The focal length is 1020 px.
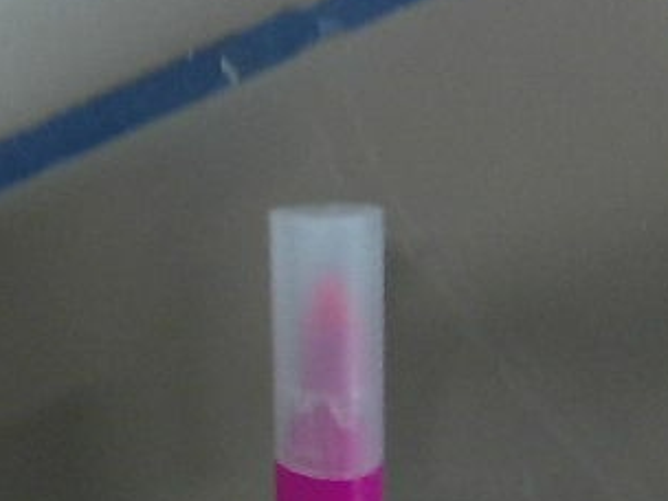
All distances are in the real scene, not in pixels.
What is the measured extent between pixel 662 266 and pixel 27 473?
0.447 ft

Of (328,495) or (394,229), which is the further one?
(394,229)

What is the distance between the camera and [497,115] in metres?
0.203

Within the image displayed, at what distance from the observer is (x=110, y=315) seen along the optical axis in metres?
0.203

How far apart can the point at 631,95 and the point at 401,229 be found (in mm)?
52

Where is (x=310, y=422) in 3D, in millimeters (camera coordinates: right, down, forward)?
(-3, 24, 140)

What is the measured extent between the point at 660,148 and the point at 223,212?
0.088 m

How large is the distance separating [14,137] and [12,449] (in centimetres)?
6.4

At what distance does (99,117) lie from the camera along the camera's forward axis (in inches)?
7.74

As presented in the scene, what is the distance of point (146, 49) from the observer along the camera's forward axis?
19.6 centimetres

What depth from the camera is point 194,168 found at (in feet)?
0.656

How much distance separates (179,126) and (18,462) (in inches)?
3.03

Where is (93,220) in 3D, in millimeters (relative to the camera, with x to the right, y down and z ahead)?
(-48, -6, 200)

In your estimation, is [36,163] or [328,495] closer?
[328,495]

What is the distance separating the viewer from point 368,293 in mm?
143

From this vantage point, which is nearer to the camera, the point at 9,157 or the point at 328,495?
the point at 328,495

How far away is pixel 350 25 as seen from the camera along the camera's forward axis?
0.651 ft

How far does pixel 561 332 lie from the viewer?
0.211 metres

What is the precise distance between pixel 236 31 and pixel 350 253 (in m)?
0.074

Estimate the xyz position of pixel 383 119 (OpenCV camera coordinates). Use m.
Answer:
(0.010, -0.026, 0.202)

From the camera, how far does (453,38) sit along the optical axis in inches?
7.89
